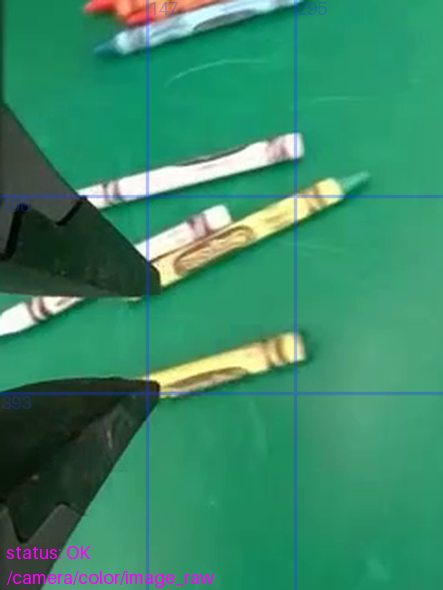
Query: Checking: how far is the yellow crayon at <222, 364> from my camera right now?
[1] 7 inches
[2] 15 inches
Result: 1
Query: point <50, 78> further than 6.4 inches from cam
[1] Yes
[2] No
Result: 1
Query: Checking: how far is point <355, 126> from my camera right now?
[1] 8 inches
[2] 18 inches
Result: 1
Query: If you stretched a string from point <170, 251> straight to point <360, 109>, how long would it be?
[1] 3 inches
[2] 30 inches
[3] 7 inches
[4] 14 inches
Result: 1
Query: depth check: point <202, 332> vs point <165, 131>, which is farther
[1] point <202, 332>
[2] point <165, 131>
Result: 2
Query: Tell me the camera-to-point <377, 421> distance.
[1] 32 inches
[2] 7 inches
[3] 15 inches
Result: 2
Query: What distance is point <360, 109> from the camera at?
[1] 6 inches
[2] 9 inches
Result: 2
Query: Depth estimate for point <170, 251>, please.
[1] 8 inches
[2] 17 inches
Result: 1
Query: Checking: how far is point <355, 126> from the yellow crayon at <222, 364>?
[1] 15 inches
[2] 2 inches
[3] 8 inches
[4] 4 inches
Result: 4
